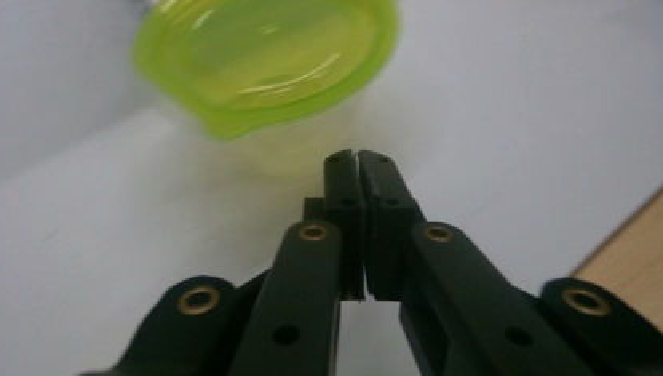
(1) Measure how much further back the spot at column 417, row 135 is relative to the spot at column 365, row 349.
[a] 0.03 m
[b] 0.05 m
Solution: b
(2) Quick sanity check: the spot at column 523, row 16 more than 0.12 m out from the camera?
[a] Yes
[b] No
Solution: a
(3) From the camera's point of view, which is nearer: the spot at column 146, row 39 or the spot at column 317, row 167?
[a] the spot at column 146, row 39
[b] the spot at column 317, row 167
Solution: a
